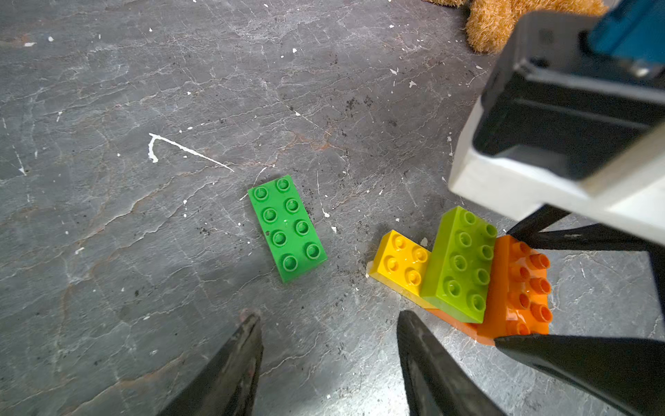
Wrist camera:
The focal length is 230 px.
How far forward, along the gripper's axis, is the yellow brick near (398, 267) from the tips of the jaws? Answer: Something like 0.058 meters.
Would a 0.03 meters advance of the TCP along its approach vector fall short of the green lego brick near (289, 233)? (Y/N) Answer: Y
What lateral offset do the fingertips have to make up to be aligned with the green lego brick near (289, 233)? Answer: From here, 0.028 meters left.
What side-to-side motion aligns the claw with the yellow brick near (398, 267)? Answer: About 0.045 meters right, I think.
